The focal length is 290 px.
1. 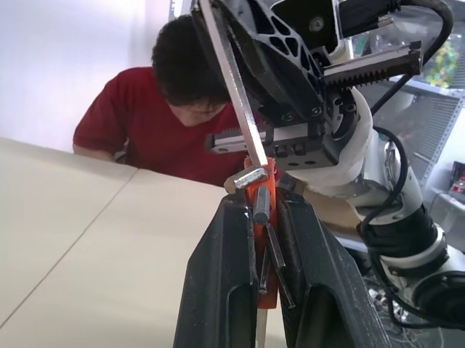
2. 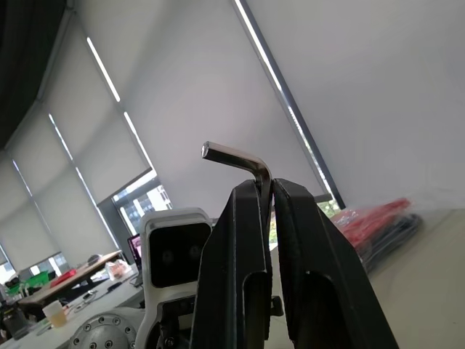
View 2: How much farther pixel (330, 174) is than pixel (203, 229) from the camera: 93.3 centimetres.
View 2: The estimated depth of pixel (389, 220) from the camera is 57.7 centimetres.
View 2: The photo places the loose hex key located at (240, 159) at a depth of 9.6 centimetres.
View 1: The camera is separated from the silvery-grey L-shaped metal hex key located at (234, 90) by 8.8 centimetres.
